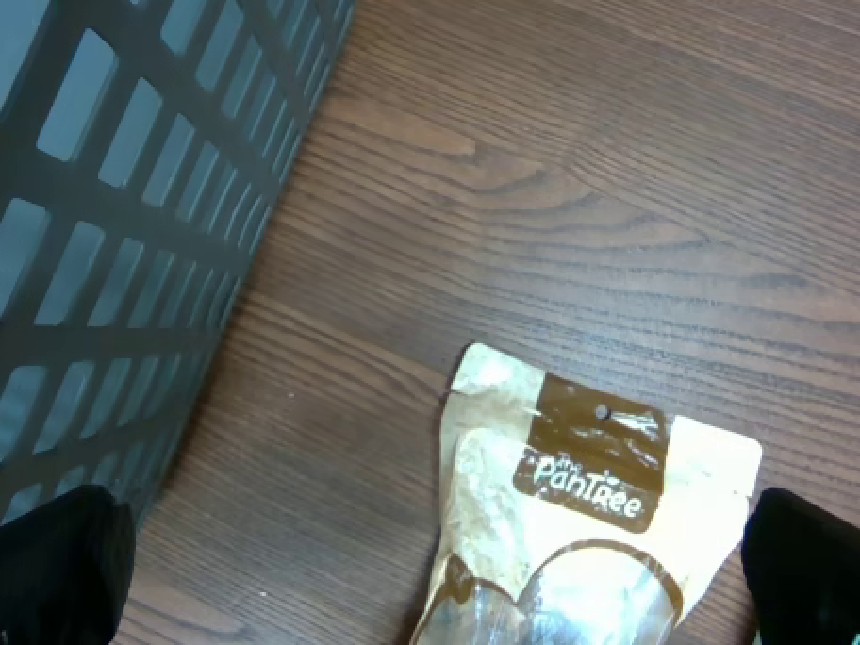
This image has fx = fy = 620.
Question: If the hand keeps moving straight where it points, how far until the fingertips are level with the tan Pantree snack bag located at (596, 487), in cm?
Answer: 15.9 cm

Question: How far across, left or right, is the tan Pantree snack bag located at (596, 487) from the jaws, in cm?
Answer: 8.8 cm to the right

